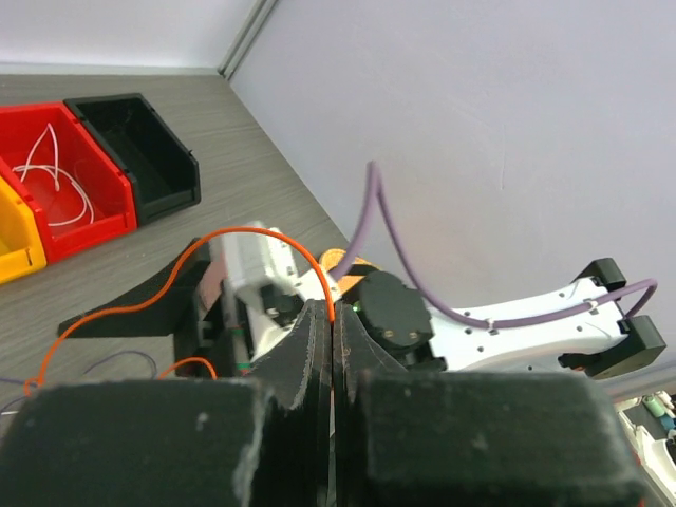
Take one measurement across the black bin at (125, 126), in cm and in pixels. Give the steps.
Real size ~ 18.2 cm
Edge pixels: (109, 96), (178, 209)
Size in the image = sqrt((178 - 109)**2 + (209 - 96)**2) = 132 px
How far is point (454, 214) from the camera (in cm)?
81.1
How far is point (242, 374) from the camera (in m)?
0.233
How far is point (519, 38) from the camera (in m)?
0.662
